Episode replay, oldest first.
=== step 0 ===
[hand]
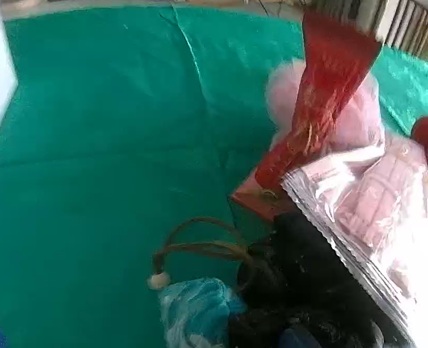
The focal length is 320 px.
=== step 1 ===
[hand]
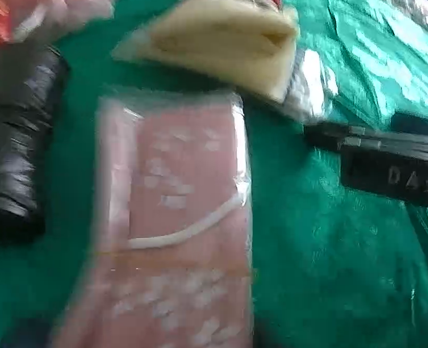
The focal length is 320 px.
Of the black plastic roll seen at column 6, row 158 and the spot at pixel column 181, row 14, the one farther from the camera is the spot at pixel column 181, row 14.
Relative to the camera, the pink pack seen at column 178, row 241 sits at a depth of 0.10 m.
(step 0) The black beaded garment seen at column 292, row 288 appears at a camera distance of 0.15 m.
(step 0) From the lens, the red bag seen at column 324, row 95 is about 0.15 m away.
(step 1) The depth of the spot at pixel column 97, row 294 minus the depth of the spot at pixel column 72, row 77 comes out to -0.10 m.
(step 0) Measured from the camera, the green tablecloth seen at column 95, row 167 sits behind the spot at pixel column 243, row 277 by 0.05 m.
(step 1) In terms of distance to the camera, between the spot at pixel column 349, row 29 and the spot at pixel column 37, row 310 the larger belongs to the spot at pixel column 349, row 29.
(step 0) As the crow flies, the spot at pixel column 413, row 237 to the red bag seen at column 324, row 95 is 0.08 m.
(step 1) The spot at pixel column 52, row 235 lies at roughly 0.12 m from the camera.
